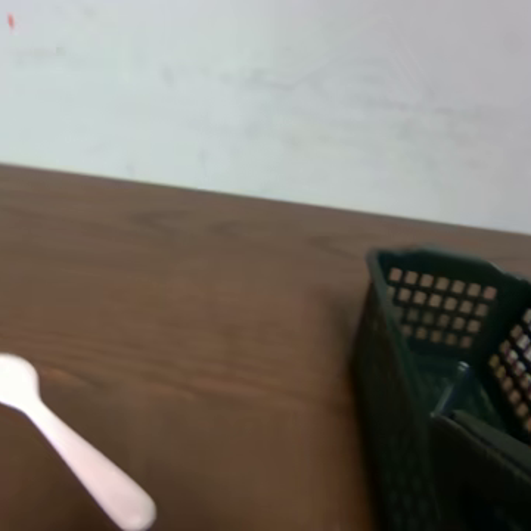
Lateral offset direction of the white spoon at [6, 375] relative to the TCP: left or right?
I'd say left.
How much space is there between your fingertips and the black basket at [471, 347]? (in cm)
35.1 centimetres.
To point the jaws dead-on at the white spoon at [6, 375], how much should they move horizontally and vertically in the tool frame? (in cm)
In the end effector's frame, pointing the fingers straight at the white spoon at [6, 375] calls for a shift of 12.7 centimetres to the left and 12.9 centimetres down.
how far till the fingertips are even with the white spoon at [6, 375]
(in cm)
Still 17.7 centimetres.
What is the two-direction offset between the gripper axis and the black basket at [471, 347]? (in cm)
It's 21.2 centimetres to the right and 14.9 centimetres down in the gripper's frame.
